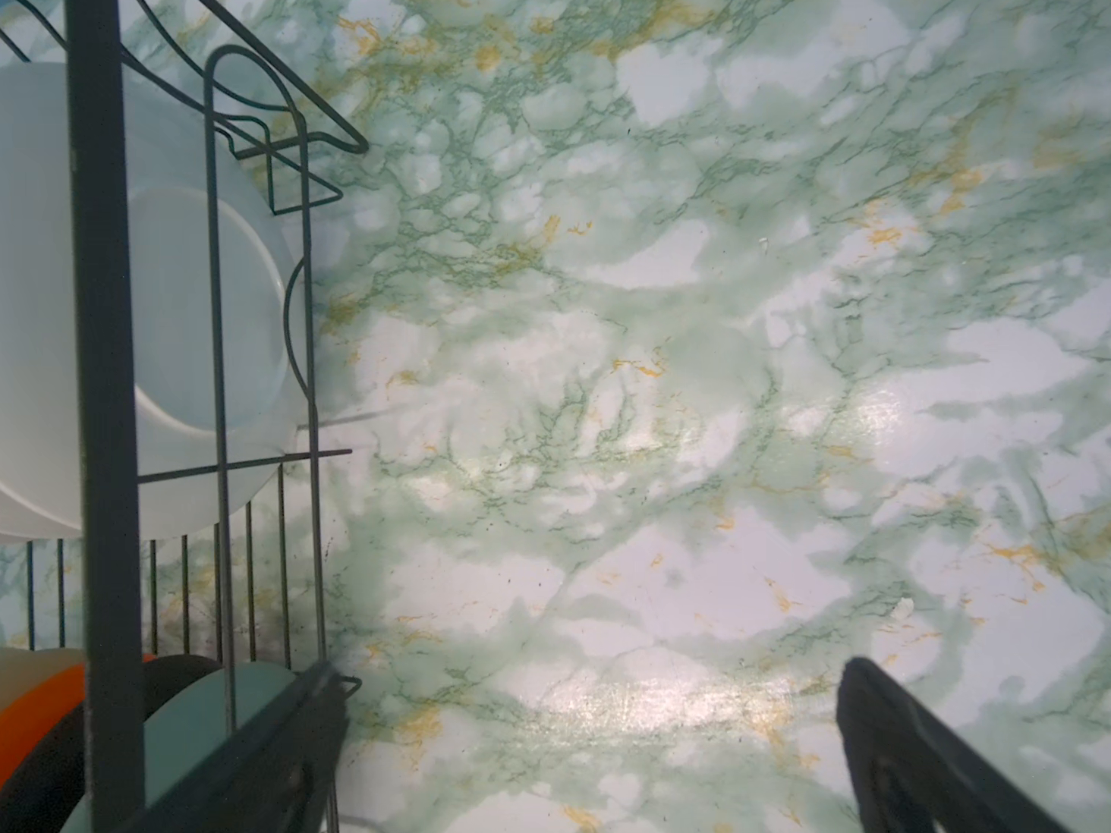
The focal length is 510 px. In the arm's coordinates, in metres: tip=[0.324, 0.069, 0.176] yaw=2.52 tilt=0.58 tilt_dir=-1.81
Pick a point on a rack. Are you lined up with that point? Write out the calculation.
Rack: pixel (102, 425)
Where the gripper would land: (659, 534)
Error right in the image ≈ -0.126 m
Error up in the image ≈ 0.046 m
Image right, in the arm's axes = (cos(yaw), sin(yaw)) = (cos(2.52), sin(2.52)) = (-0.813, 0.582)
Image up, in the arm's axes = (-sin(yaw), cos(yaw)) = (-0.582, -0.813)
Move = error right · image right + error up · image up = -0.126 · (-0.813, 0.582) + 0.046 · (-0.582, -0.813) = (0.076, -0.111) m
Target = tip + move = (0.324, 0.069) + (0.076, -0.111) = (0.400, -0.042) m
Length of the move = √(0.076² + (-0.111)²) = 0.135 m
Lined up (within 0.02 m)? 0.135 ≥ 0.02, so no
